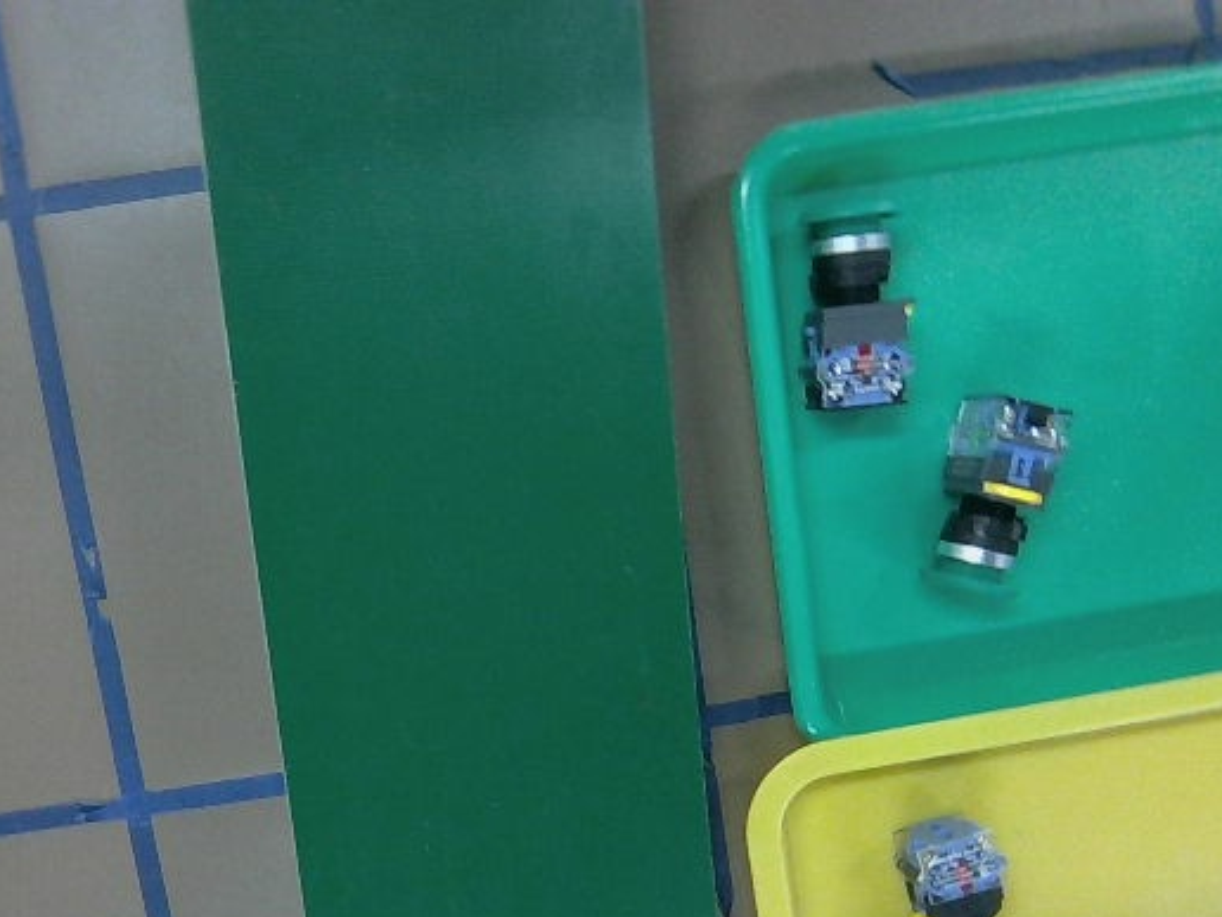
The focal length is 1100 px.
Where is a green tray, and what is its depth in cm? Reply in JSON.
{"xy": [1066, 219], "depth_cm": 44.6}
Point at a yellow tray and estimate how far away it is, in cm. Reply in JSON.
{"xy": [1109, 794], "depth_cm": 47.8}
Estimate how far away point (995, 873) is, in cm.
44.9
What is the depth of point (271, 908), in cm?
46.9
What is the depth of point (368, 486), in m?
0.379
